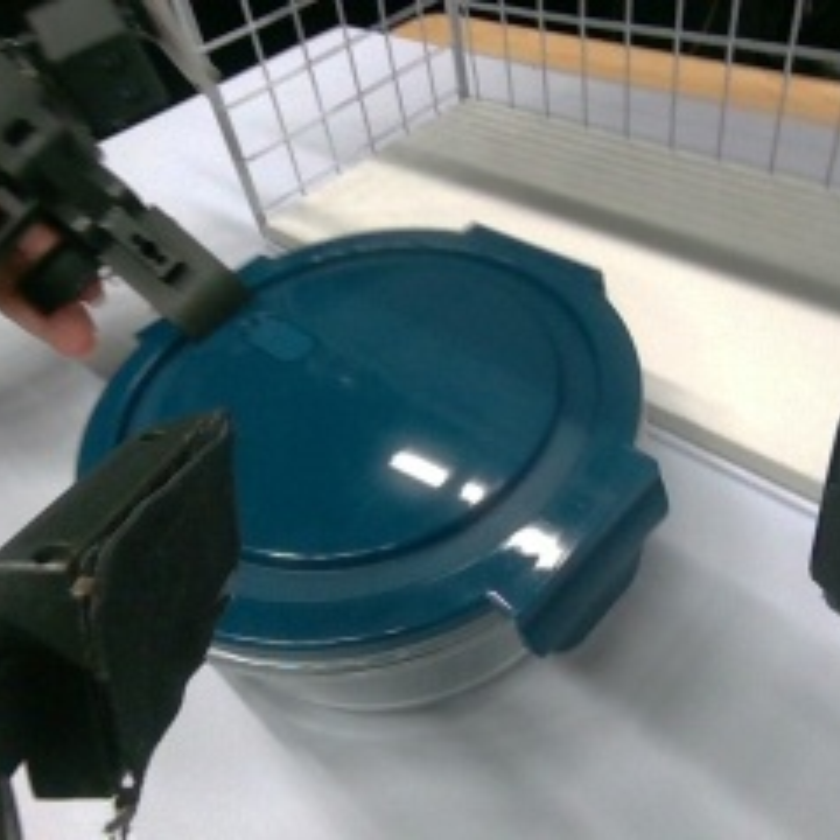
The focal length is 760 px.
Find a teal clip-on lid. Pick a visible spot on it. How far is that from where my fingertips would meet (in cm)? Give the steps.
Where the fingertips would meet: at (510, 463), depth ≈ 11.2 cm
Teal clip-on lid: at (386, 411), depth ≈ 19.0 cm
Ahead = object depth - fingertip depth = 19.0 - 11.2 = 7.8 cm
Right of the fingertips ≈ -2.5 cm
Down from the fingertips ≈ -0.9 cm
Straight-line distance = √(ahead² + right² + down²) = √(7.8² + (-2.5)² + (-0.9)²) = 8.2 cm
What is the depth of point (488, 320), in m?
0.21
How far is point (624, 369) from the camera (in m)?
0.19
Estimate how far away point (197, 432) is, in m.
0.09
